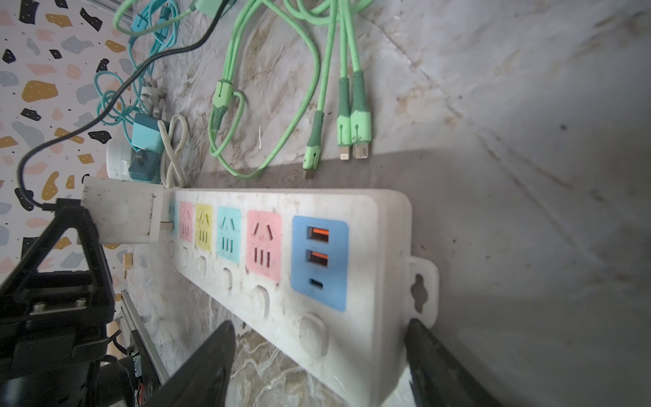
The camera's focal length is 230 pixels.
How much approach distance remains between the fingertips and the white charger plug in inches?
roughly 4.5 inches
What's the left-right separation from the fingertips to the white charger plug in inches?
7.1 inches to the left
